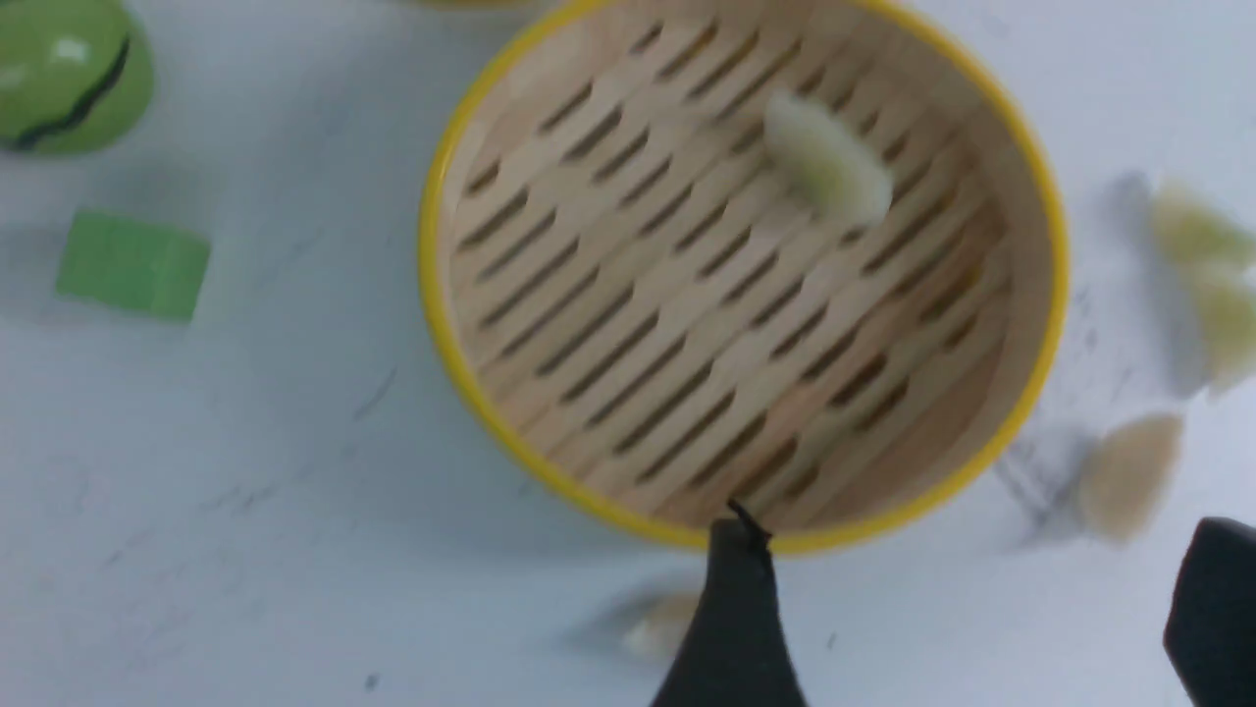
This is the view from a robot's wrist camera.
In the horizontal range covered by the dumpling and the steamer, is the dumpling at the right or left end? Return JSON. -> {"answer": "right"}
Which side of the frame, left or right, would you cut away to lose the steamer while keeping the dumpling? Return JSON. -> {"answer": "left"}
